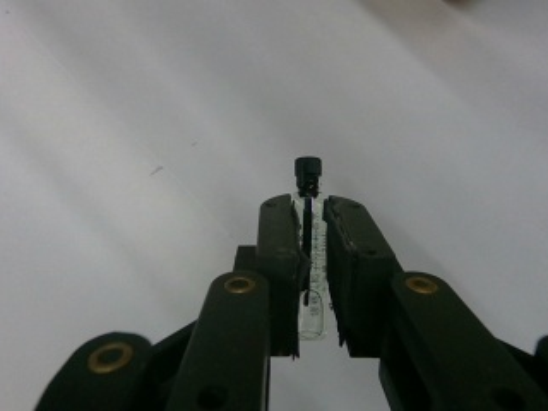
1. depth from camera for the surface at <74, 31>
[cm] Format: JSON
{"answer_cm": 16.9}
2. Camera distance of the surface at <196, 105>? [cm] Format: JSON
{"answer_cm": 16.5}
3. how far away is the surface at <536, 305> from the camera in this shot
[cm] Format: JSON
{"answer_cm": 15.2}
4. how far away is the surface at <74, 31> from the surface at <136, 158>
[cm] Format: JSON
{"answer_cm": 6.7}
